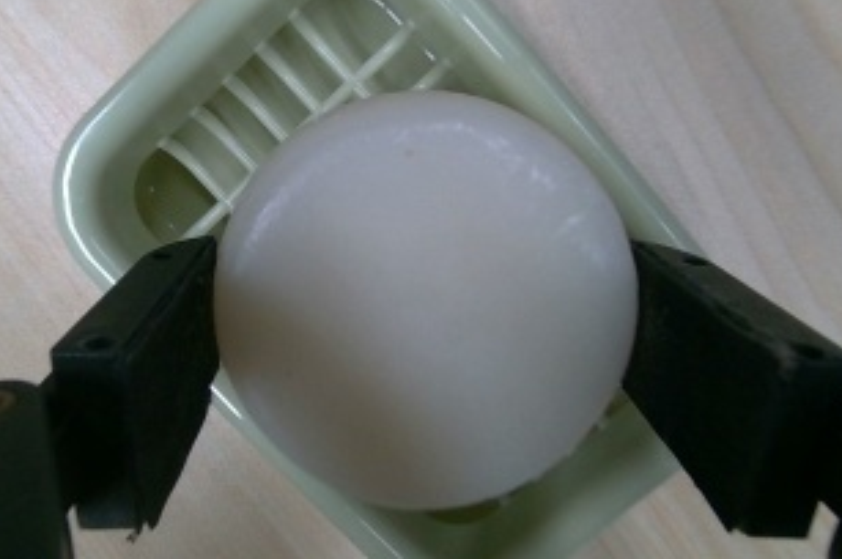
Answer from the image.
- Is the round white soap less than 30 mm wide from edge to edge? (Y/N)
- N
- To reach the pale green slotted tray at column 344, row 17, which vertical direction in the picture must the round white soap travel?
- up
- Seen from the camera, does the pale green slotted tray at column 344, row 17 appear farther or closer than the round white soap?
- farther
